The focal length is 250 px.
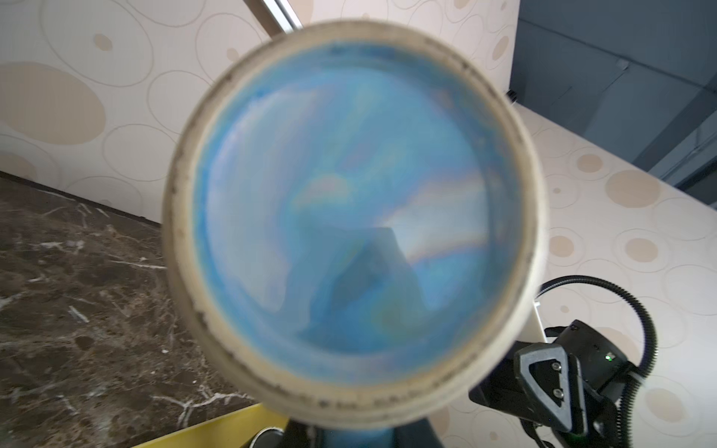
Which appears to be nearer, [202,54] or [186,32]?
[186,32]

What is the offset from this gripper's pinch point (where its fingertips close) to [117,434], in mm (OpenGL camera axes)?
(-247, -154, -166)

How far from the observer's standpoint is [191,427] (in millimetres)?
305

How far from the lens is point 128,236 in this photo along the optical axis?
1.376 feet

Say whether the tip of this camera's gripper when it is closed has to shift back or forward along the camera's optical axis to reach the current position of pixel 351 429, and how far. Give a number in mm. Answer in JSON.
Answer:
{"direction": "back", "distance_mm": 37}

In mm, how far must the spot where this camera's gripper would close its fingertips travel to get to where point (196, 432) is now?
347

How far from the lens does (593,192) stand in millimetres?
712

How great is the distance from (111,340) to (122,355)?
2.2cm

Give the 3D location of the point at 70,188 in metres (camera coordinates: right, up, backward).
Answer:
(-0.466, 0.054, -0.409)

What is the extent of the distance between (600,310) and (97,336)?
3.224 feet

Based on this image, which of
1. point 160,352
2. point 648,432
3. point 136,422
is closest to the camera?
point 136,422

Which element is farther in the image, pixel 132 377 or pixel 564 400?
pixel 132 377

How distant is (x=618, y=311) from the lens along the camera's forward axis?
2.017 feet

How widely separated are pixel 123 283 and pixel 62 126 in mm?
229

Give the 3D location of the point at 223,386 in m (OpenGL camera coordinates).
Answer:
(-0.202, -0.231, -0.383)

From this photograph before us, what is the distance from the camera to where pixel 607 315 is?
2.034ft

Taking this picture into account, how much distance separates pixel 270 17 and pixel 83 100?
29.3cm

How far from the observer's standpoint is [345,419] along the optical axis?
58 millimetres

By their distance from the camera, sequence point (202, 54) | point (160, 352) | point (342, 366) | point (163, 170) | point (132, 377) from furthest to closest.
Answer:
point (163, 170)
point (202, 54)
point (160, 352)
point (132, 377)
point (342, 366)

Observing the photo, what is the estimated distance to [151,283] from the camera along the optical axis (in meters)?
0.40

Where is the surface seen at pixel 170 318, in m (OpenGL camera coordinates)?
(-0.285, -0.136, -0.387)

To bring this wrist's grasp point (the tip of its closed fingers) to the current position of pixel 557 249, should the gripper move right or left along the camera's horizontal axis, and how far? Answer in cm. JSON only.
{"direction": "right", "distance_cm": 56.3}

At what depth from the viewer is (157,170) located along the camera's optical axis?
467mm

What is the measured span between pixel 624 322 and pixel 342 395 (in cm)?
86.8

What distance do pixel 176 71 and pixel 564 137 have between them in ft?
3.33

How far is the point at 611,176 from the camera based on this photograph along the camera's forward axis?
0.71 m
